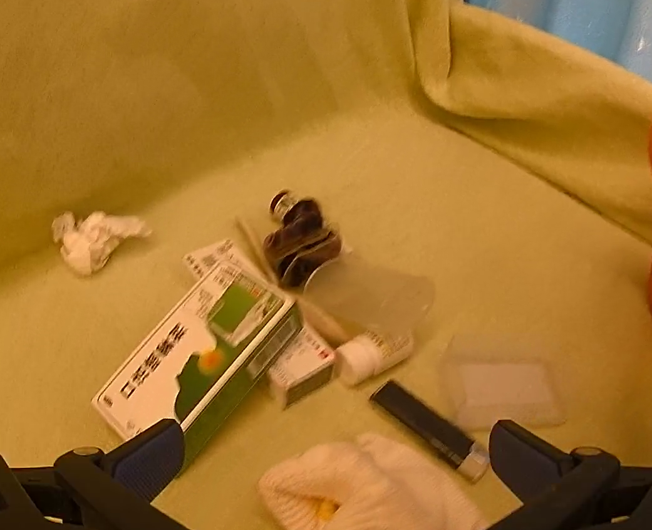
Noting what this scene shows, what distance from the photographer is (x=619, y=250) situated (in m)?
0.43

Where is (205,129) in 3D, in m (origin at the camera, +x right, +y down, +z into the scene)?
(-0.105, -0.117, 0.389)

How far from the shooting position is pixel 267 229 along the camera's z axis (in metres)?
0.37

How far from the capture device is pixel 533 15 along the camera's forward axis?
61.0 centimetres

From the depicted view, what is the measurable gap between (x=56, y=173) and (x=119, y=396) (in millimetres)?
169

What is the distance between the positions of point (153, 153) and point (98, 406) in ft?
0.70

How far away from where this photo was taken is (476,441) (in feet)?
0.80

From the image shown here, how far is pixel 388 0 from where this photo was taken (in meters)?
0.49

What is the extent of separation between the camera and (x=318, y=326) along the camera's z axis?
0.913ft

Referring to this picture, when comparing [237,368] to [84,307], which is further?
[84,307]

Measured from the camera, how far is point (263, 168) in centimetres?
44.2

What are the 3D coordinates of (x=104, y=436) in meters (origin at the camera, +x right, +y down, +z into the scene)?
(-0.126, 0.093, 0.232)

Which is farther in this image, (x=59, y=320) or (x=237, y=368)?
(x=59, y=320)

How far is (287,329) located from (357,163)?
271mm

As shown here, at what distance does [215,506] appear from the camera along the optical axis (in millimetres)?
216

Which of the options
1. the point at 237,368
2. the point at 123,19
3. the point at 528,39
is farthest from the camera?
the point at 528,39

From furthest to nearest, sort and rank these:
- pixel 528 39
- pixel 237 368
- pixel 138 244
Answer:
pixel 528 39 > pixel 138 244 > pixel 237 368

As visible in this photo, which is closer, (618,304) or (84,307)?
(84,307)

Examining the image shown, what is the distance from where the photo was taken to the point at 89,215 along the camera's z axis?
314 mm

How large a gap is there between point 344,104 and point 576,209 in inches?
11.63

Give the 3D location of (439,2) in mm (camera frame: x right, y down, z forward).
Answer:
(134, -326, 506)

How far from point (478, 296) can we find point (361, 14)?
33.6cm

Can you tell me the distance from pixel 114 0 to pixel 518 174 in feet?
1.51
